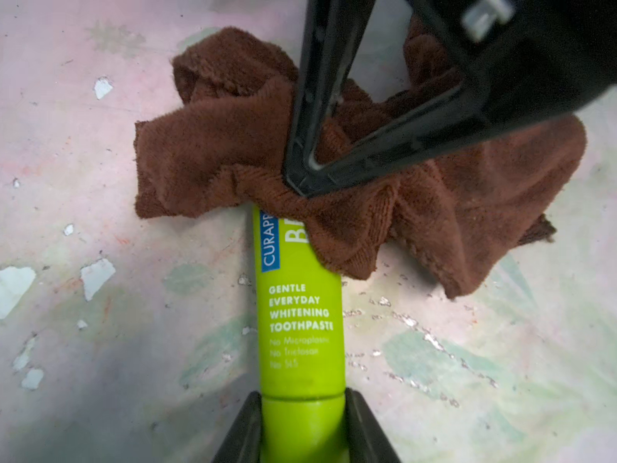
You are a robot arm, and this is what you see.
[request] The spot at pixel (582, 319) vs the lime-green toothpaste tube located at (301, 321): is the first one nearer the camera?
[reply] no
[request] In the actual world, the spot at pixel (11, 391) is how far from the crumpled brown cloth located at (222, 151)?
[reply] ~12 cm
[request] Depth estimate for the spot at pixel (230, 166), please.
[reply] ~9 cm
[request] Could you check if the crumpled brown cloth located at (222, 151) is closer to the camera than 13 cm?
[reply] yes
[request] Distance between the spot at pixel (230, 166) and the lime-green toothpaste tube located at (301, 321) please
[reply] ~5 cm
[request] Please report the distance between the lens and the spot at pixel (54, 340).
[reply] ~10 cm
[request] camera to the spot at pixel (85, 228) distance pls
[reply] ~11 cm
